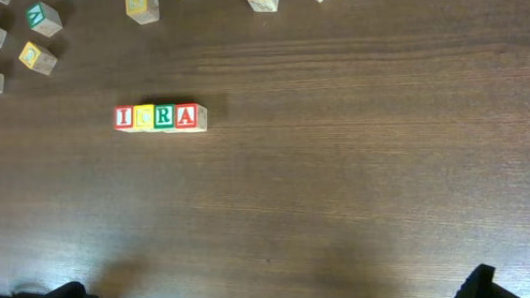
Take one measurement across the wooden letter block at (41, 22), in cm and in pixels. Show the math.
Actual size ≈ 4.1 cm
Opposite edges: (34, 29), (54, 10)
Size in pixels = √((54 - 34)² + (29 - 10)²) = 28 px
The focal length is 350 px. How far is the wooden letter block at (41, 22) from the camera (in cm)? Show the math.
Distance from the camera = focal length · actual size / size in pixels = 350 · 4.1 / 28 = 51.2 cm
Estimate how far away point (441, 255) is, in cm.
37.2
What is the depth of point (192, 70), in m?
0.462
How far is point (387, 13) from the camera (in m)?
0.395
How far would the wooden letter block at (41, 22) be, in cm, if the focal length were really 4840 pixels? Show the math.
Distance from the camera = focal length · actual size / size in pixels = 4840 · 4.1 / 28 = 708.7 cm
